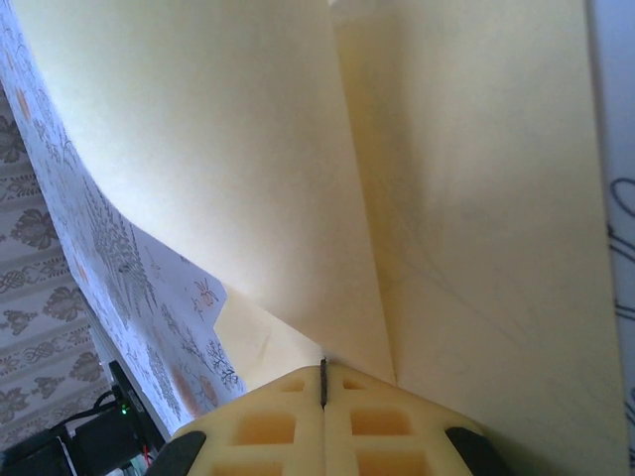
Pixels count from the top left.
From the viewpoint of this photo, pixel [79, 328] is 70.0 centimeters away.
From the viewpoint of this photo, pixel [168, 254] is 16.9 centimeters away.
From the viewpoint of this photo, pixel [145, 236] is 19.1 centimeters away.
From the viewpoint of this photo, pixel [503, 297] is 5.3 centimeters away.
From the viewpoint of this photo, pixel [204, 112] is 6.7 centimeters away.
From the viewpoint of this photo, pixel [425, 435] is 6.1 centimeters away.
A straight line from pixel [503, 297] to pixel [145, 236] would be 17.7 centimeters long.
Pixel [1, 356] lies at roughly 62.9 centimeters from the camera.
